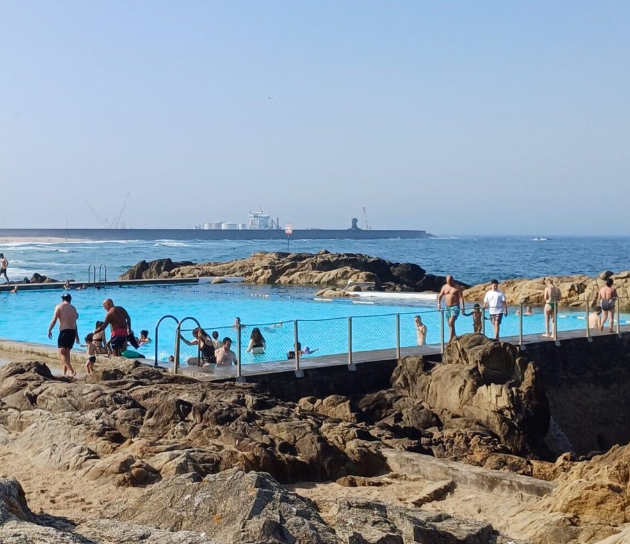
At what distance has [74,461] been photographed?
8.63 m

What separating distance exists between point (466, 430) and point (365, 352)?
12.0 feet

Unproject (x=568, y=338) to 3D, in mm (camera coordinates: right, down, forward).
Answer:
(5462, 1441, 20441)

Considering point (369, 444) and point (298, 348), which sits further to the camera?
point (298, 348)

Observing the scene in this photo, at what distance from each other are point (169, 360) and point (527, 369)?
6.29 m

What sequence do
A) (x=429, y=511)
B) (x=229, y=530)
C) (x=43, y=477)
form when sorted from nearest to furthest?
(x=229, y=530) < (x=429, y=511) < (x=43, y=477)

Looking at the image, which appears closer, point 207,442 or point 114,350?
point 207,442

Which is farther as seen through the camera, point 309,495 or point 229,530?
point 309,495

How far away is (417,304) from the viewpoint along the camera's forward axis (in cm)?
3811

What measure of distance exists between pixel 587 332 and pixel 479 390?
6727mm

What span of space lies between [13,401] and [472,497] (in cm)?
528

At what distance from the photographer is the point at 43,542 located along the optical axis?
4.59 meters

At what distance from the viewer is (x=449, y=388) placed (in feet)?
50.8

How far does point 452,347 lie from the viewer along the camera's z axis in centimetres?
1691

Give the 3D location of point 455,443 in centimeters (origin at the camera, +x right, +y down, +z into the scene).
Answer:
(200, 244, 1335)

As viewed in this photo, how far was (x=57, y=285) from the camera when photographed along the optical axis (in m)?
40.9

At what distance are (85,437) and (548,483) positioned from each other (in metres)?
4.72

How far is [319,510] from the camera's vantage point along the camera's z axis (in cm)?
702

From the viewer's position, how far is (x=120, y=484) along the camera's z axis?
782 cm

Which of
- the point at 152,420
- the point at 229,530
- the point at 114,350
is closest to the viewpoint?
the point at 229,530

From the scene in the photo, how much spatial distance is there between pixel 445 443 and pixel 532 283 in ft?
89.8

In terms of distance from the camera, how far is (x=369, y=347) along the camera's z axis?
17.8m

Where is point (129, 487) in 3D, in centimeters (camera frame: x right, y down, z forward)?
(-156, 181, 777)
